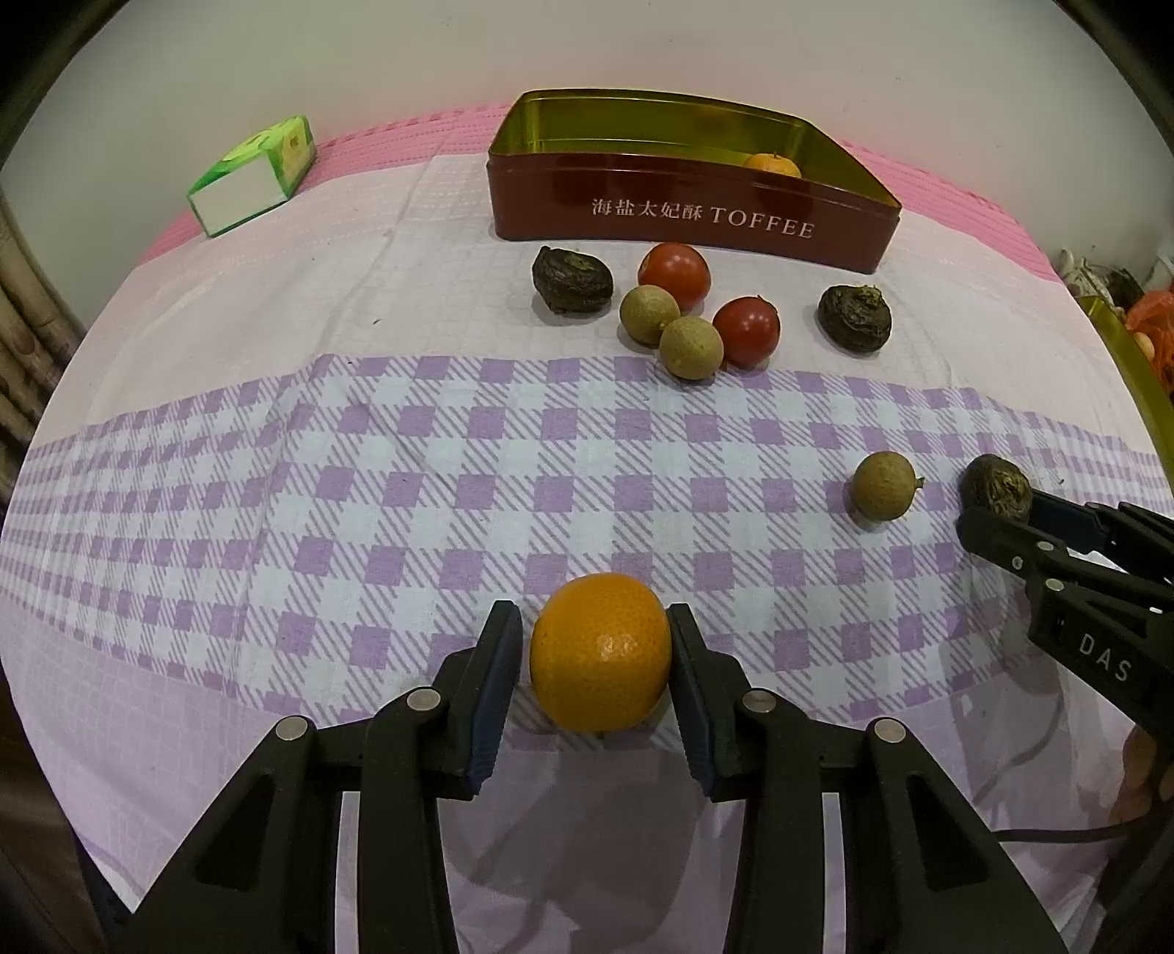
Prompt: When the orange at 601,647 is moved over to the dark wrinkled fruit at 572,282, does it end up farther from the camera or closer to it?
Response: farther

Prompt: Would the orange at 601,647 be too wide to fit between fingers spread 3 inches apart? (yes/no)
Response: No

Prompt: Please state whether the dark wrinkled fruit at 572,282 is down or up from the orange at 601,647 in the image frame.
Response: up

